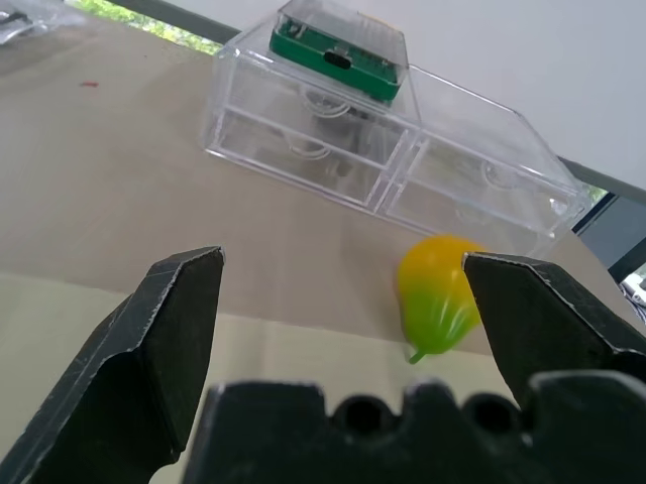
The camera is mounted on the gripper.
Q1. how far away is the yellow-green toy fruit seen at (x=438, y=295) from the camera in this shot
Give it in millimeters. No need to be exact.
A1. 236 mm

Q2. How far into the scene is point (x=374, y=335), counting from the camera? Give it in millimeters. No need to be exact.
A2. 244 mm

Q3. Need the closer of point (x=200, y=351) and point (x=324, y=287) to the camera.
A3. point (x=200, y=351)

